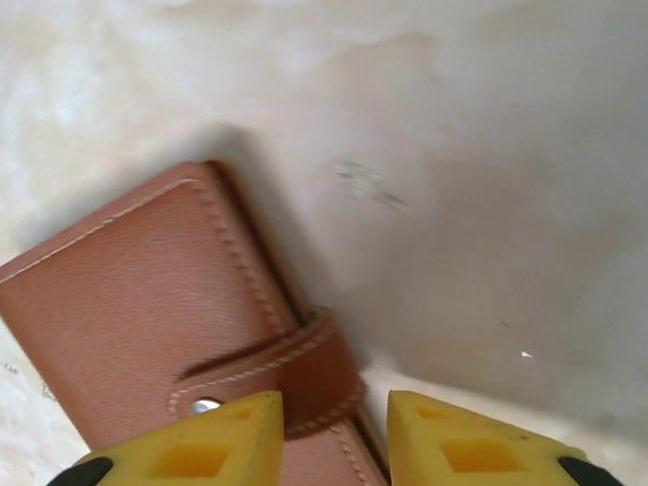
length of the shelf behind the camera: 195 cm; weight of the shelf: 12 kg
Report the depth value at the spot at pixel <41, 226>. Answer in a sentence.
Measured from the camera, the spot at pixel <41, 226> is 12.0 cm away.
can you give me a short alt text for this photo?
a brown wallet-like case with a snap strap lies on a pale mottled surface, with yellow gripper jaws in front of it.
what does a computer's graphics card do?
it handles the work of drawing images and video for the screen.
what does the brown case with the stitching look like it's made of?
leather or faux leather
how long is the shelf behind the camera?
195 cm
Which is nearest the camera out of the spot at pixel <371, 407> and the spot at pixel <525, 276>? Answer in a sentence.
Checking the spot at pixel <371, 407> against the spot at pixel <525, 276>, the one with less depth is the spot at pixel <525, 276>.
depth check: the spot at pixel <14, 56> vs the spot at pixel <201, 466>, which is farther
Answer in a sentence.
From the camera's viewpoint, the farther of the spot at pixel <14, 56> and the spot at pixel <201, 466> is the spot at pixel <14, 56>.
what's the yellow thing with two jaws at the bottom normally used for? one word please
gripping
